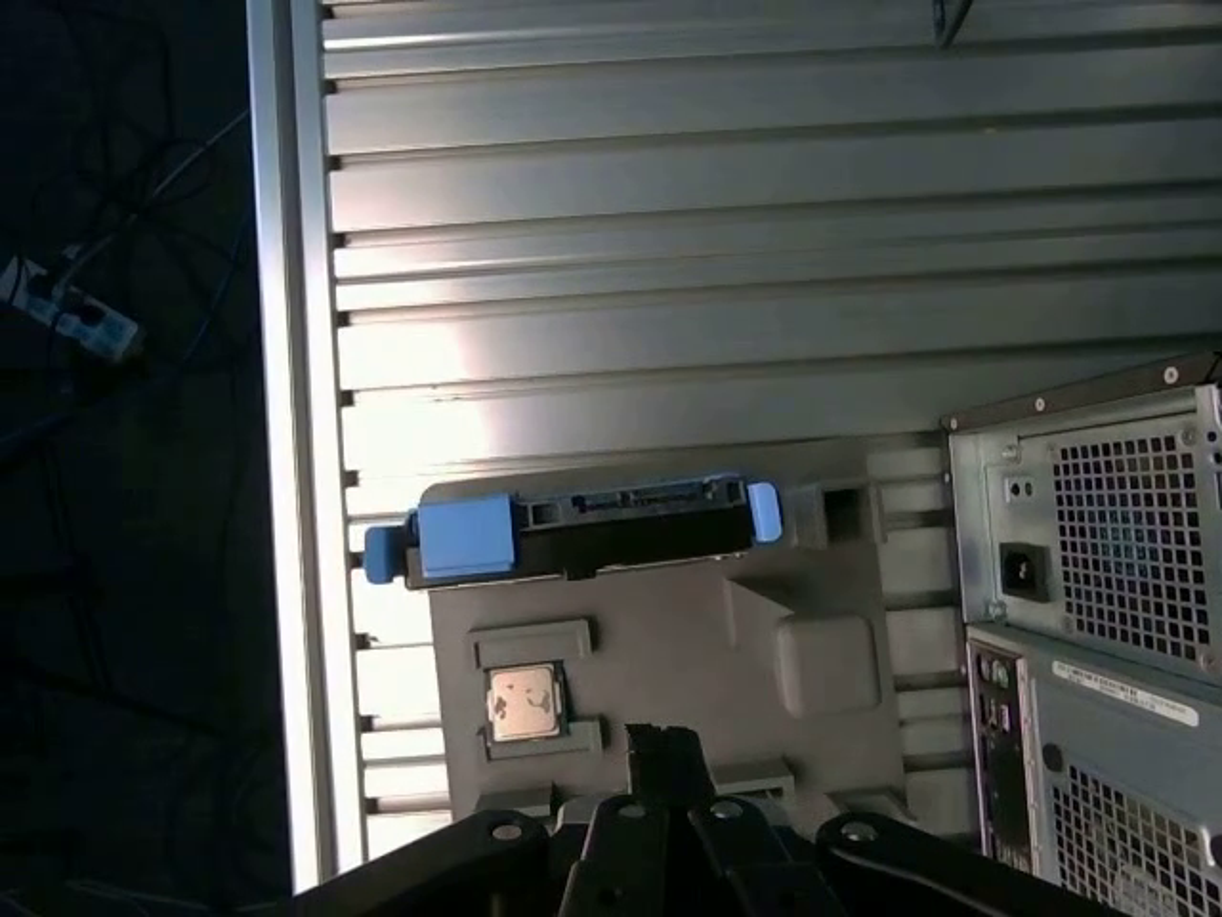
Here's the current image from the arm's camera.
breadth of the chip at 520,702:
3.5 centimetres
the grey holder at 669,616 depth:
36.4 centimetres
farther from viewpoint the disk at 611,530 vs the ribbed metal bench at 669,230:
the ribbed metal bench
